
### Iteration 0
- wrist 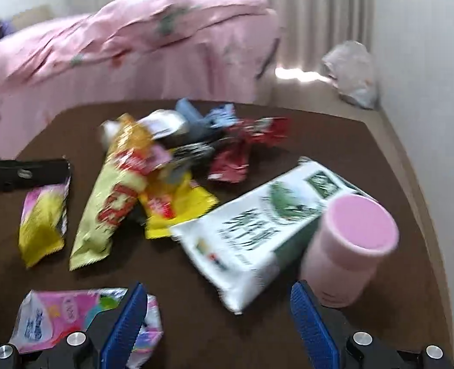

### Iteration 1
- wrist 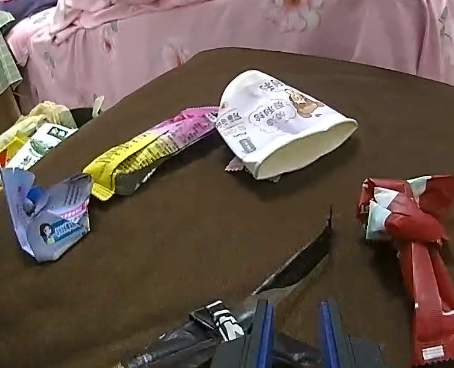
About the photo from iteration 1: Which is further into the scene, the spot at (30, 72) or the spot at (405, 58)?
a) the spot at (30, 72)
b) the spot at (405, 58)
a

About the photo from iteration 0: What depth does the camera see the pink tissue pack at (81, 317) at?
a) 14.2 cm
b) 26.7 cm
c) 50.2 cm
a

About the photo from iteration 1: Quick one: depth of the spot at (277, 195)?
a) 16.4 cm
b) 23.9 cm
b

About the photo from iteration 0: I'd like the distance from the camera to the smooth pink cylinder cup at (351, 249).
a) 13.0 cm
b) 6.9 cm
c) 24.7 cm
a

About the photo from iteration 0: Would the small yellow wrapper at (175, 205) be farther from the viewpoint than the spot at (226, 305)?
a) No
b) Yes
b

